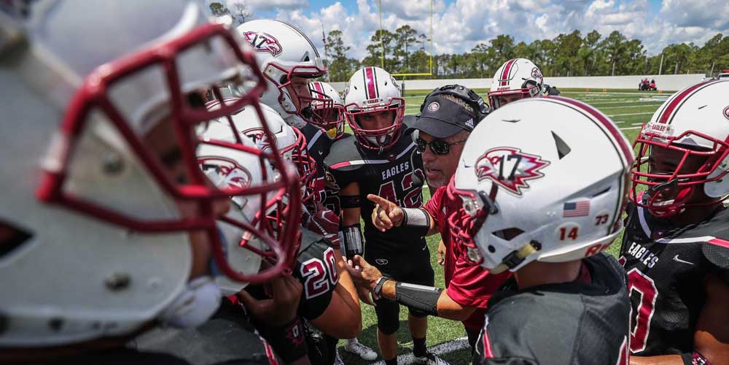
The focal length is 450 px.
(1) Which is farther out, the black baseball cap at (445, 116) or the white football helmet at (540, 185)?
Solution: black baseball cap
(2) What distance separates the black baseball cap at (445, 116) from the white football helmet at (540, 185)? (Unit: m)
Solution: 0.663
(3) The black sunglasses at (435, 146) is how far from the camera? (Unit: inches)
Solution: 56.6
